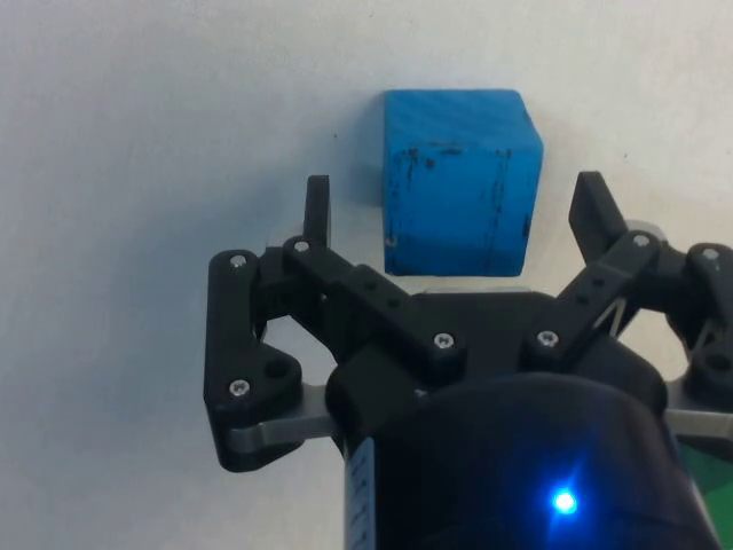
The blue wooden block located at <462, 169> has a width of 5 cm.
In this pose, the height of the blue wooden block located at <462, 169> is 5 cm.
